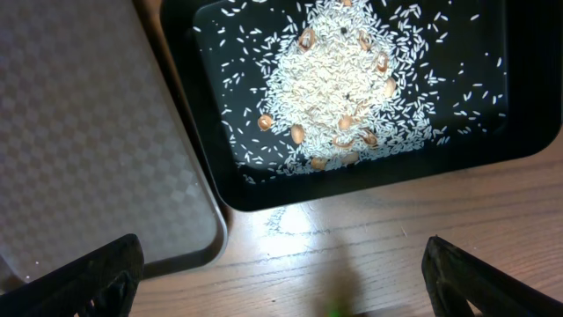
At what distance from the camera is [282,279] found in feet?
1.06

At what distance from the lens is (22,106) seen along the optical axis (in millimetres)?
278

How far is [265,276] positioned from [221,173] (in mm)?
140

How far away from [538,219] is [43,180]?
508 millimetres

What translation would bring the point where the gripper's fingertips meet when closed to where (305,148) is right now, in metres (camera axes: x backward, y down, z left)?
(-0.173, -0.043, -0.025)

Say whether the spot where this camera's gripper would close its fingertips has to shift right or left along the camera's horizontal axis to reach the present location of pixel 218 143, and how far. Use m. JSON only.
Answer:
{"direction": "left", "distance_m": 0.056}

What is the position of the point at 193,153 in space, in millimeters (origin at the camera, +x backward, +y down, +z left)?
(-278, -3, 82)

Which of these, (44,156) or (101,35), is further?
(44,156)

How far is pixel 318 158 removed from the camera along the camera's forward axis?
269mm

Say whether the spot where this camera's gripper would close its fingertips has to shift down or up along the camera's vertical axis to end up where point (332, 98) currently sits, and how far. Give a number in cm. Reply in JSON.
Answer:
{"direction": "up", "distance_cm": 8.5}

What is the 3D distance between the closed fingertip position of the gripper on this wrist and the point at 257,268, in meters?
0.24

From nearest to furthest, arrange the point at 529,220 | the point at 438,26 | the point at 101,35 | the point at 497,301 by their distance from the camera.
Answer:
1. the point at 497,301
2. the point at 438,26
3. the point at 101,35
4. the point at 529,220

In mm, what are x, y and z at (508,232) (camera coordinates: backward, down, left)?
(-284, 76, -230)

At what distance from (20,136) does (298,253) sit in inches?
12.29

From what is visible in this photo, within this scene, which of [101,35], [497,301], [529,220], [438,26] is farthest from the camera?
[529,220]

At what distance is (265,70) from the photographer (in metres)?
0.25

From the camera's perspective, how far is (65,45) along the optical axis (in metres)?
0.26

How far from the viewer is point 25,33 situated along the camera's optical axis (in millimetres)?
257

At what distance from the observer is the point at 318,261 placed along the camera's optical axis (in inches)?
12.22

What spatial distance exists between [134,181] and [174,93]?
105 millimetres

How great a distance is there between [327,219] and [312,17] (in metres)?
0.19

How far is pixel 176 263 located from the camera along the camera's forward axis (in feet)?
1.05

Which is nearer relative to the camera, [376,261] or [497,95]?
[497,95]

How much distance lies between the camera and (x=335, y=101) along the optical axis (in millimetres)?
246

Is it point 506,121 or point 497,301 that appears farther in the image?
point 506,121

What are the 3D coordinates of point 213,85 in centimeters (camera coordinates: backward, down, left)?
(-25.8, -6.4, 5.9)

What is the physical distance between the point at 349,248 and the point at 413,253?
0.220 ft
